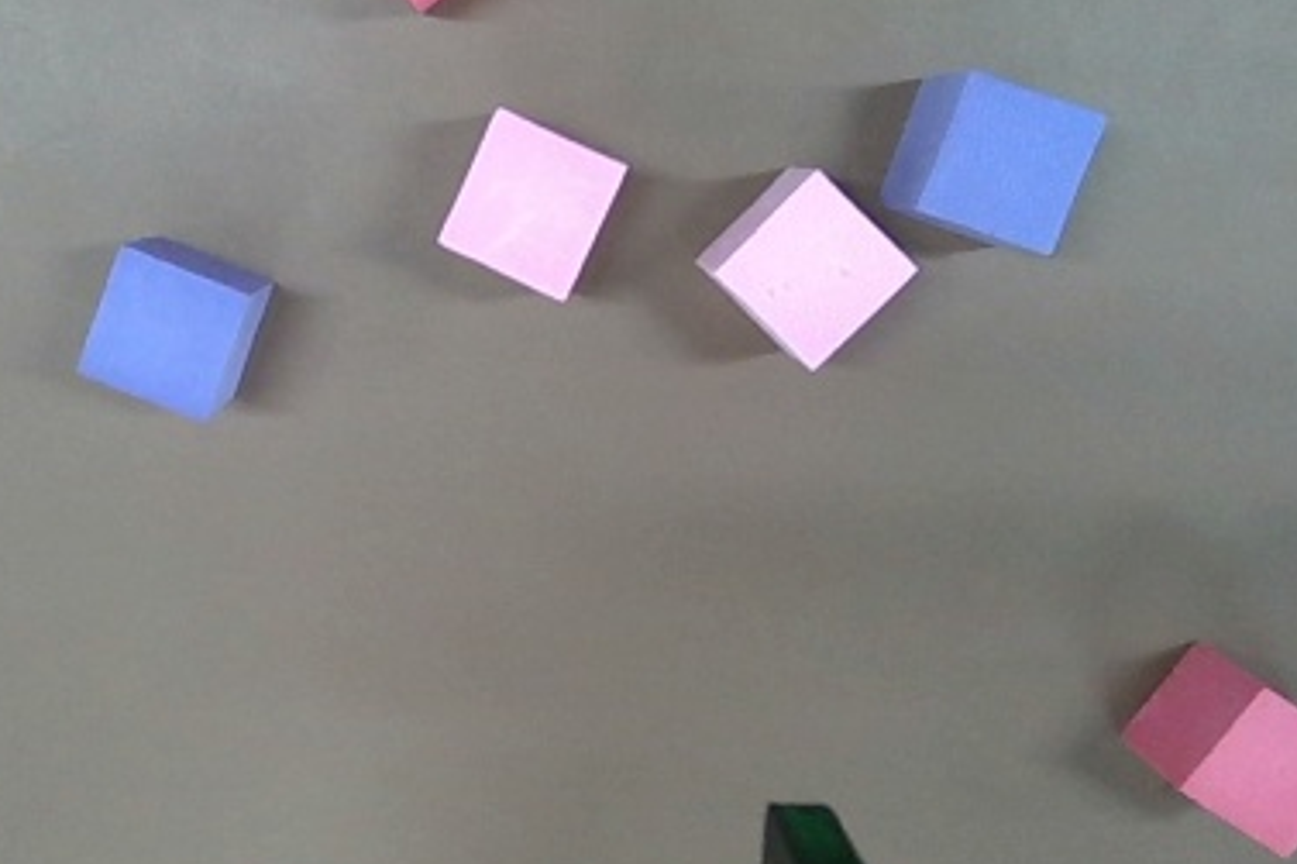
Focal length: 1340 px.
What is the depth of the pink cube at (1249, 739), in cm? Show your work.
True span ≈ 5.7 cm
Edges: (1205, 804), (1280, 696)
Apparent span = √((1280 − 1205)² + (804 − 696)²) = 131 px
Depth = focal length × true span ÷ apparent span = 1340 × 5.7 ÷ 131 = 58.3 cm
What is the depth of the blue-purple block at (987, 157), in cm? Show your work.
True span ≈ 7.5 cm
Edges: (907, 129), (1079, 190)
Apparent span = √((1079 − 907)² + (190 − 129)²) = 182 px
Depth = focal length × true span ÷ apparent span = 1340 × 7.5 ÷ 182 = 55.2 cm
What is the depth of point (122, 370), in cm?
57.2
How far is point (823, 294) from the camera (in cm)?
55.4
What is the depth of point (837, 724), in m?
0.648
